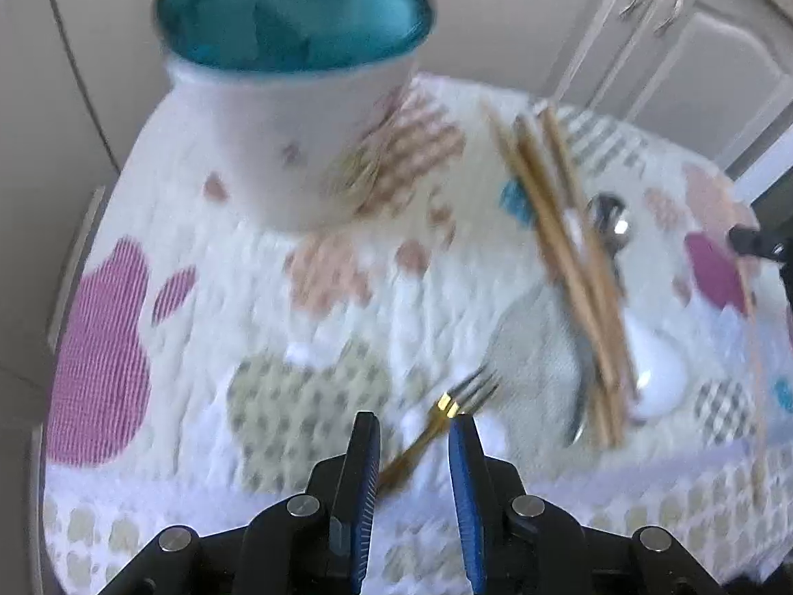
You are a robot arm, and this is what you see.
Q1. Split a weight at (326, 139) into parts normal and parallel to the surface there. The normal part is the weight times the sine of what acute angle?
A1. 5°.

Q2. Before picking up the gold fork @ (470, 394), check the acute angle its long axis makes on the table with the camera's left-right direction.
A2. 44°.

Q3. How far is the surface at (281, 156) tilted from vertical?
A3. 7°.

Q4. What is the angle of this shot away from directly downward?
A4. 28°.

